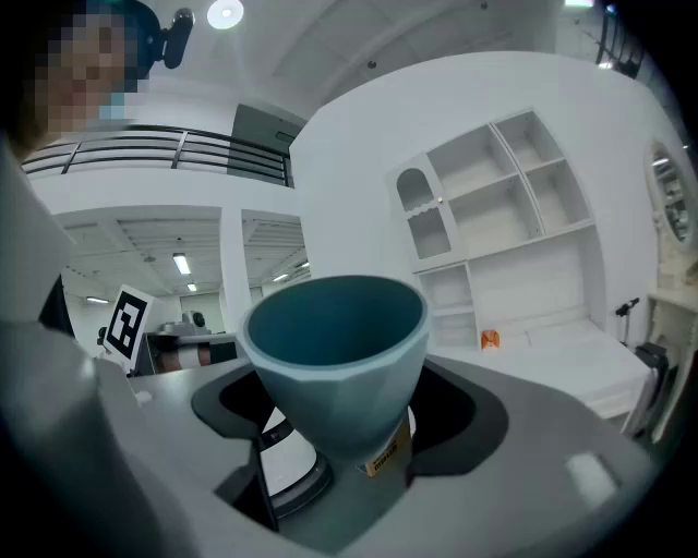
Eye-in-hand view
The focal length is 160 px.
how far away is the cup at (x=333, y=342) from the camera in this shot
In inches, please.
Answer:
4.6 inches or so.
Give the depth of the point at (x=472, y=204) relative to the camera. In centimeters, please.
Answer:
Roughly 76.3 centimeters from the viewpoint.
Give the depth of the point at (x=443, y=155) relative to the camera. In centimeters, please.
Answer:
Somewhere near 72.2 centimeters.
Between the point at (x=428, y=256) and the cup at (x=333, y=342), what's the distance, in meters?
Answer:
Straight line: 0.837 meters.
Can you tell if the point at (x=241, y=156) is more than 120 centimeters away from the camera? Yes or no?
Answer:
Yes
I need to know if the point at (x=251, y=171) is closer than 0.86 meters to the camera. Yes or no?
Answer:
No
